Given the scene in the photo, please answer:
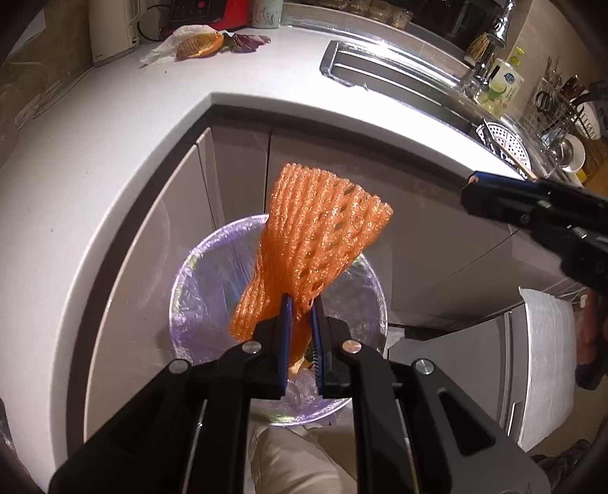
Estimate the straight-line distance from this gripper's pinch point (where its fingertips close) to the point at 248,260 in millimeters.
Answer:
241

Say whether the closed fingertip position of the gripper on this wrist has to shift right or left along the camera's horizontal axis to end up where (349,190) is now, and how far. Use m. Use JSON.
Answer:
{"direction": "right", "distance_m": 0.028}

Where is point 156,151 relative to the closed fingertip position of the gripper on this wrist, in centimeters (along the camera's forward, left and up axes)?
(2.4, 11.7, 11.4)

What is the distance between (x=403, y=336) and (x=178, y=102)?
110.6cm

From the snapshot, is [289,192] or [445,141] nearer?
[289,192]

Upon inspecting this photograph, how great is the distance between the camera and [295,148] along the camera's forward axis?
0.271m

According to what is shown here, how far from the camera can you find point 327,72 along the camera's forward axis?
0.271 meters

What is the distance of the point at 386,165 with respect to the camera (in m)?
0.264

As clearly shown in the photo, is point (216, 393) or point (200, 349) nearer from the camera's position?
point (216, 393)

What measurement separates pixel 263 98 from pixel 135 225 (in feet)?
0.580

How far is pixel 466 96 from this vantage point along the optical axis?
0.470m

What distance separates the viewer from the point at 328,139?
9.75 inches

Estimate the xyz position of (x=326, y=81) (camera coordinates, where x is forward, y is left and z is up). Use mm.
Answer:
(250, -36, 218)

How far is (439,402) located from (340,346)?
40mm

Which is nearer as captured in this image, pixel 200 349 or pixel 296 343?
pixel 296 343

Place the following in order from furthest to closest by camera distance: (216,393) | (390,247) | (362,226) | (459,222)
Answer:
(390,247), (459,222), (362,226), (216,393)

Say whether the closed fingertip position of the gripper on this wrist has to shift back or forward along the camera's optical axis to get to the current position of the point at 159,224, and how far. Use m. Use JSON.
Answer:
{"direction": "forward", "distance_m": 0.075}

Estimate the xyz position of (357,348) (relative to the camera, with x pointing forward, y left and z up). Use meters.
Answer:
(0.075, -0.020, -0.035)

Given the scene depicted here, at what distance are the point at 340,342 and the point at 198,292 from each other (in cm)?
23.2

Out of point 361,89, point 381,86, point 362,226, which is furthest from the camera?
point 381,86

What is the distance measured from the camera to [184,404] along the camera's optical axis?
0.161 feet

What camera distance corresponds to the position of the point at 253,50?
291 millimetres

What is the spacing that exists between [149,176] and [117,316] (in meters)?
0.123

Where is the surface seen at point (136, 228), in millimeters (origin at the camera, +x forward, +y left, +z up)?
(170, 143, 17)

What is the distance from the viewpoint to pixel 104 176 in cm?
13.1

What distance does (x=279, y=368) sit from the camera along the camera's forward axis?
0.070m

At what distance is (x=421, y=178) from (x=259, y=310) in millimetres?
261
